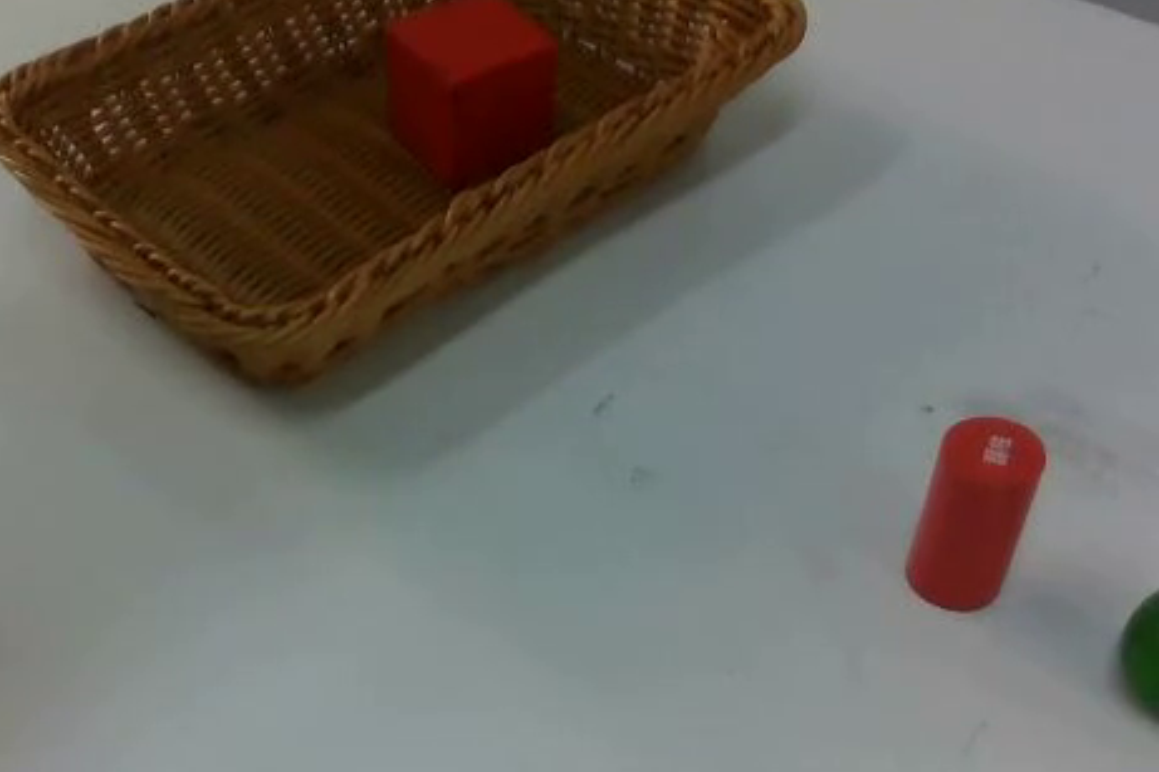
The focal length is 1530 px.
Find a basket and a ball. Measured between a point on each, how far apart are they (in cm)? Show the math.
Basket: pixel (310, 335), depth ≈ 51.4 cm
Ball: pixel (1147, 652), depth ≈ 44.0 cm
Difference across the image ≈ 26.1 cm
Depth difference = 51.4 − 44.0 = 7.4 cm
Total distance = √(difference across the image² + depth difference²) = √(26.1² + 7.4²) = 27.1 cm
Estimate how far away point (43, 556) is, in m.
0.52
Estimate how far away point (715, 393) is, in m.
0.55
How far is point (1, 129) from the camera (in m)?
0.57
